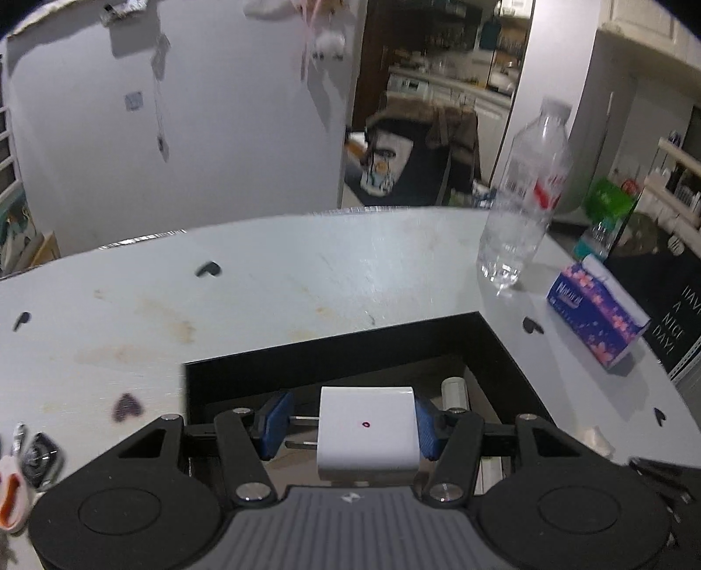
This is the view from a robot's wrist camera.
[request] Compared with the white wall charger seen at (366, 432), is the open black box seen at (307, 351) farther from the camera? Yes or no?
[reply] yes
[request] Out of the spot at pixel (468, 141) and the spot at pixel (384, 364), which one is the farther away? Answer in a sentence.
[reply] The spot at pixel (468, 141) is further away.
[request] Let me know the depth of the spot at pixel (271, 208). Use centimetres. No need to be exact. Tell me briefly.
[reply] Looks like 103 centimetres.
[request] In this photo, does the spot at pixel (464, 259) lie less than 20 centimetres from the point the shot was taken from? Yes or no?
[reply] no
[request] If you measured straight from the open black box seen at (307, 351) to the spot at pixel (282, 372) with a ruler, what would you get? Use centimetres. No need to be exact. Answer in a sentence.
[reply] That's roughly 2 centimetres.
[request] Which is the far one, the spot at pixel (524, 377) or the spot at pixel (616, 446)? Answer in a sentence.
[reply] That's the spot at pixel (616, 446).
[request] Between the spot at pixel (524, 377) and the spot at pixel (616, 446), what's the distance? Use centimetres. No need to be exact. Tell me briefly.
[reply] Around 17 centimetres.
